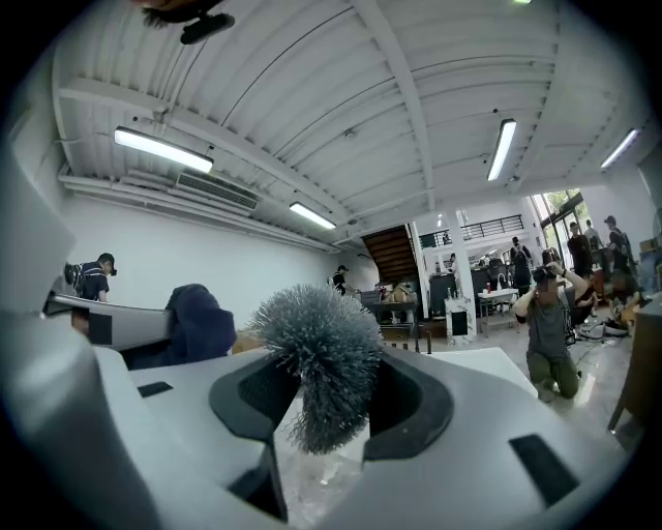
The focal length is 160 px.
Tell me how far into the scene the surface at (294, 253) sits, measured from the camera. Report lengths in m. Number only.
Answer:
3.86
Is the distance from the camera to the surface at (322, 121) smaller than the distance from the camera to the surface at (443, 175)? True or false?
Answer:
True
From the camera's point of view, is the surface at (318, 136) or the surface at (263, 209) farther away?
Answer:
surface at (263, 209)
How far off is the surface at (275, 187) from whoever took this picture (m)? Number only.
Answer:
2.24
